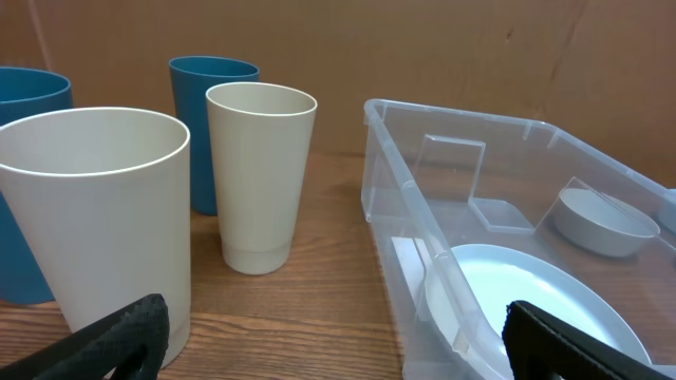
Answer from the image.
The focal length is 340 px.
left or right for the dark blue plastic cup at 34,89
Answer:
Left, no doubt.
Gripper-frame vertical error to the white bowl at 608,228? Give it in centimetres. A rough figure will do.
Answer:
It's 13 centimetres down.
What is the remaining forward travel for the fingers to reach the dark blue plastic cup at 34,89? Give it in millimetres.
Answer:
I'd say 201 millimetres.
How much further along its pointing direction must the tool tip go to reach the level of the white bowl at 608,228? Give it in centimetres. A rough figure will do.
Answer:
25 centimetres from the fingertips.
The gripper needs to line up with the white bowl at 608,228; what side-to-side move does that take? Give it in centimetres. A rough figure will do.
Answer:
30 centimetres right, more or less.
